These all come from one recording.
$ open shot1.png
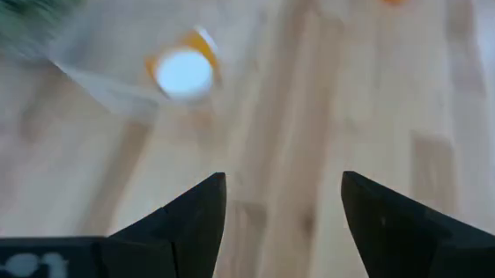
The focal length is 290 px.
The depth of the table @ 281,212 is 26.5 cm.
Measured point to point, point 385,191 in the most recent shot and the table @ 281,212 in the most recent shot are 18.9 cm apart.
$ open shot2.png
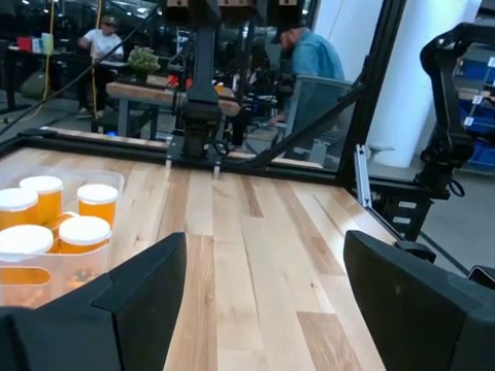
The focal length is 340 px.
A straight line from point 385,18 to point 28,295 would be 73.2 cm long.
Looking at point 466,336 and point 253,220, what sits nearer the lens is point 466,336.
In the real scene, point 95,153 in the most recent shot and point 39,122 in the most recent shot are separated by 294.8 cm, point to point.
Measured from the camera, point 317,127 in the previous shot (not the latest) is 30.4 cm away.
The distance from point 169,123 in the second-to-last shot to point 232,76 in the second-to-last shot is 9.0 cm.
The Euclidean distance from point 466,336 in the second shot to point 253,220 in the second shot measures 50.8 cm.
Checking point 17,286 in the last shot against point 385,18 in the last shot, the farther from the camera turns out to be point 385,18 in the last shot.
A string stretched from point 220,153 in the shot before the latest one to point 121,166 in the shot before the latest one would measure 9.5 cm.
